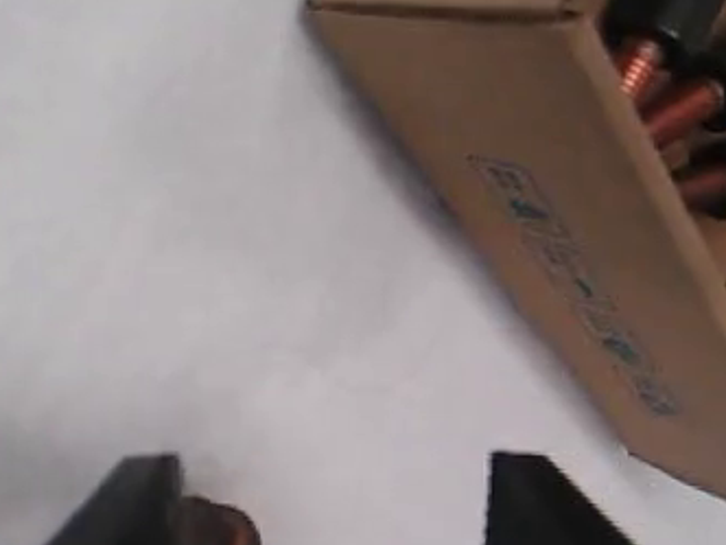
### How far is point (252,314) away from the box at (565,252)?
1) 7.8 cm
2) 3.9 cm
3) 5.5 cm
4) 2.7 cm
3

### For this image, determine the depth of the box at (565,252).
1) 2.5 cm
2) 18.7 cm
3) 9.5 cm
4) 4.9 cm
2

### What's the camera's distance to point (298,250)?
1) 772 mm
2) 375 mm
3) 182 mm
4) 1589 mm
3

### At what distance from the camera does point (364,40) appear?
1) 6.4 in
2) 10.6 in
1

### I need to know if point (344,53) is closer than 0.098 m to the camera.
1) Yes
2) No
2

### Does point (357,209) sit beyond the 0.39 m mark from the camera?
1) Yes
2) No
2

